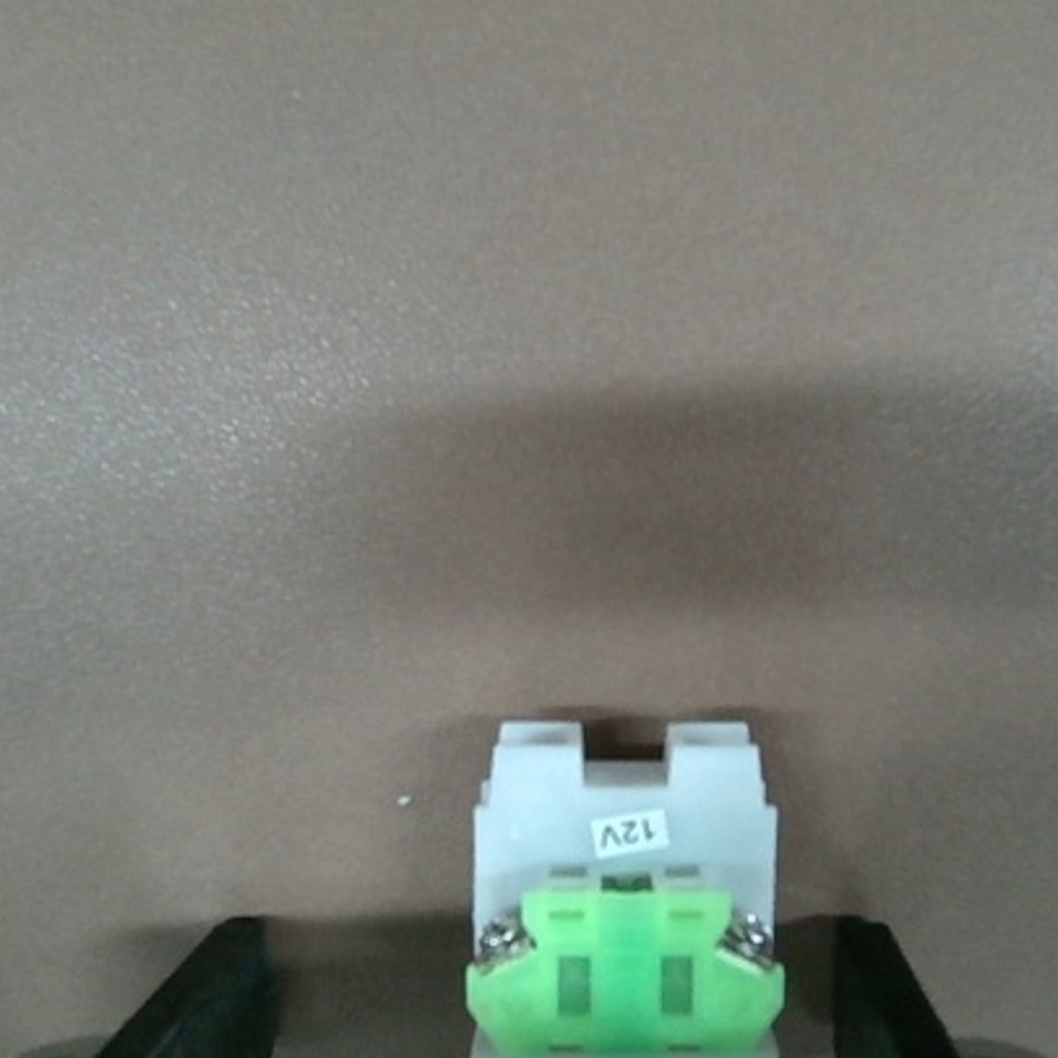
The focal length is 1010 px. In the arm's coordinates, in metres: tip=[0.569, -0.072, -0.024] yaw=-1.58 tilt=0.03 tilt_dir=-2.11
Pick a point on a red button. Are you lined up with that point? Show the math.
Red button: at (624, 968)
Where the gripper would land: (554, 984)
Offset right in the picture ≈ 0.010 m
Offset up in the picture ≈ 0.023 m
Picture right, in the arm's axes = (cos(yaw), sin(yaw)) = (cos(-1.58), sin(-1.58)) = (-0.009, -1.000)
Picture up, in the arm's axes = (-sin(yaw), cos(yaw)) = (1.000, -0.009)
Move = offset right × picture right + offset up × picture up = 0.010 × (-0.009, -1.000) + 0.023 × (1.000, -0.009) = (0.023, -0.010) m
New position = tip + move = (0.569, -0.072) + (0.023, -0.010) = (0.592, -0.082) m
Length of the move = √(0.023² + (-0.010)²) = 0.025 m
Lined up (within 0.02 m)? 0.025 ≥ 0.02, so no
